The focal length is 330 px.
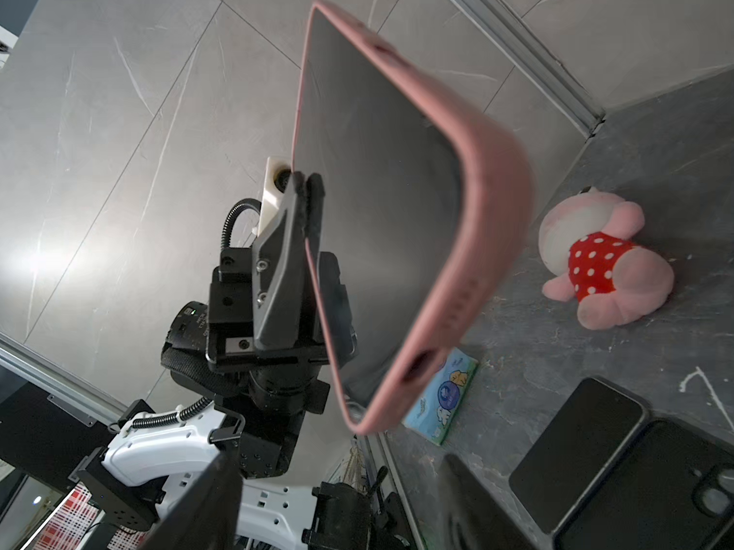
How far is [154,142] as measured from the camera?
1.925 feet

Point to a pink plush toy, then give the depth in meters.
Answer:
[603,263], 0.372 meters

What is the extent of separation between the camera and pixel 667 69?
0.550 meters

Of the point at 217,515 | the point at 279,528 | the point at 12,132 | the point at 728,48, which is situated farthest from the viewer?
the point at 12,132

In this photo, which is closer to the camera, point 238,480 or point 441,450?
point 238,480

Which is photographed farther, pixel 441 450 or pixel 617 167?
pixel 617 167

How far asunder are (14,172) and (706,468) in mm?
1002

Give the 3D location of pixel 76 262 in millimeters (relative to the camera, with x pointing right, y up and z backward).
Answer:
(-565, 23, -588)

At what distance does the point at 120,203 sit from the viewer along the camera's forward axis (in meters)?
0.589

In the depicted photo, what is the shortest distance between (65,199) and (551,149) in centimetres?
96.7

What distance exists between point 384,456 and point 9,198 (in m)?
0.830

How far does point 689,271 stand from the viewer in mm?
366

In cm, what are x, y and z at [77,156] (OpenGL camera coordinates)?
(-54.1, 20.6, -56.7)

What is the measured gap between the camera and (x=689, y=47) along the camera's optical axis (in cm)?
51.1

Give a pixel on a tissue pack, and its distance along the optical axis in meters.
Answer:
[444,398], 0.511 meters

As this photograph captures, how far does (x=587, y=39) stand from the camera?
0.594 meters

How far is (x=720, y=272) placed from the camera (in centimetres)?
34.4

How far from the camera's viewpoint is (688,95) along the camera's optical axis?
0.510 metres

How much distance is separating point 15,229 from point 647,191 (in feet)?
3.411
